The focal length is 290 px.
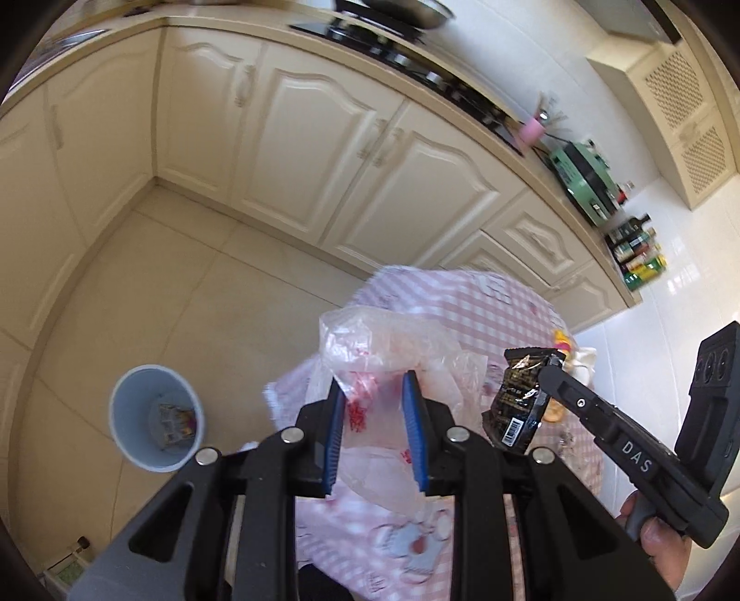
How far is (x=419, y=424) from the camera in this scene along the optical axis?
86 millimetres

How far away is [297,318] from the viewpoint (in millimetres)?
991

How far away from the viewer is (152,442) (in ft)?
1.766

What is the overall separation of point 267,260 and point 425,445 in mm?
1068

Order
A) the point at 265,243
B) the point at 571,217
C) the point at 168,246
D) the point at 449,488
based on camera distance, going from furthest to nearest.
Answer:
the point at 265,243
the point at 168,246
the point at 571,217
the point at 449,488

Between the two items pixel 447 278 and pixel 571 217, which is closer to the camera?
pixel 447 278

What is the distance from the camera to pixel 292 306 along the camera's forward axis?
39.51 inches

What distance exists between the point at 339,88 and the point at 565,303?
1103mm

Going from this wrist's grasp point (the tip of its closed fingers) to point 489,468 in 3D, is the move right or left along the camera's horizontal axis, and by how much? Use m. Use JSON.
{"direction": "right", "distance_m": 0.031}

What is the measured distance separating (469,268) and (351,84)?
2.358 ft

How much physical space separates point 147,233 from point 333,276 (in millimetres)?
800

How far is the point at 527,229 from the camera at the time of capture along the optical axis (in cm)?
76.6

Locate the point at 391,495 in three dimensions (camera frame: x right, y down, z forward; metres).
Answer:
(0.010, 0.095, 0.120)

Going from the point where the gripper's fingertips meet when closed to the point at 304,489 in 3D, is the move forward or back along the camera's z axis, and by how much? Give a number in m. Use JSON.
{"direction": "back", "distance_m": 0.065}

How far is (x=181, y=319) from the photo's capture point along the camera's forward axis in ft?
2.572

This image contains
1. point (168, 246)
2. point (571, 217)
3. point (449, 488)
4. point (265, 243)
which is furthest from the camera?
point (265, 243)

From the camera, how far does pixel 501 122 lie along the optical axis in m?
0.743

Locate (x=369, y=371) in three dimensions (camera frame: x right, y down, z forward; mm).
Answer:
(-1, 27, 116)

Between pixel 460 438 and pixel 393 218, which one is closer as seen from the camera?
pixel 460 438

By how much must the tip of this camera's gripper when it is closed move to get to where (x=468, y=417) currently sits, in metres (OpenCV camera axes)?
(0.050, 0.022, 0.003)

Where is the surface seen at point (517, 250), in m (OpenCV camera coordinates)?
(0.482, -0.188, 0.844)

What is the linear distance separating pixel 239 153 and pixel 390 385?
3.039ft

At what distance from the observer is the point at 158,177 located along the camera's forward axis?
85.9 cm

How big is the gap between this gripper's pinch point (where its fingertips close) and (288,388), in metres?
0.370

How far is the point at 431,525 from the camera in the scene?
202 mm

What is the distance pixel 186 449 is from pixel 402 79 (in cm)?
110.1

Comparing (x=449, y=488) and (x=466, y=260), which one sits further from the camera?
(x=466, y=260)
